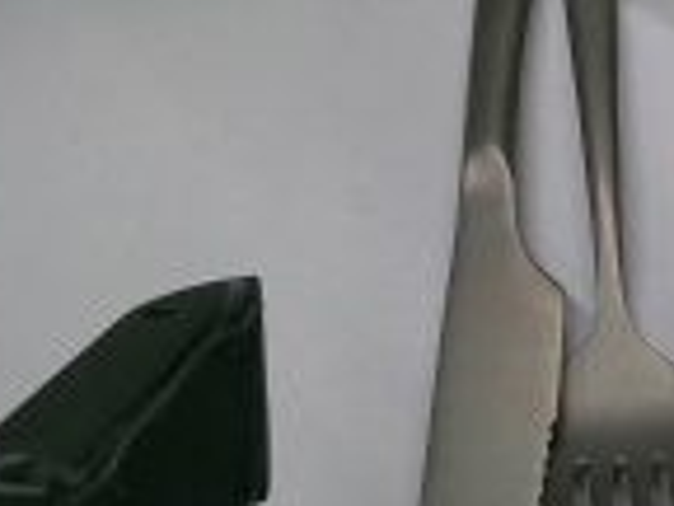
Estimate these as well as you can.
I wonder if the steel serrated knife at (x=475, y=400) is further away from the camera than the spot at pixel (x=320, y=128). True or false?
false
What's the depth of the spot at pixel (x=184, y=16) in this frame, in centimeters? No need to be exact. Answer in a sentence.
Looking through the camera, the spot at pixel (x=184, y=16) is about 26 centimeters away.
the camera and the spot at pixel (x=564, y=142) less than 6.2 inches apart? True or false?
false
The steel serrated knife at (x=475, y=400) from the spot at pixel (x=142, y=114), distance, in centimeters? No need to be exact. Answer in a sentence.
As the crow flies, the steel serrated knife at (x=475, y=400) to the spot at pixel (x=142, y=114) is 11 centimeters.
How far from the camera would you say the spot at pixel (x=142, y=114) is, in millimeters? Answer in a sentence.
The estimated depth of the spot at pixel (x=142, y=114) from the camera is 234 millimeters.
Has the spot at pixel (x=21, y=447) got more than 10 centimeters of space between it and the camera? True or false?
false
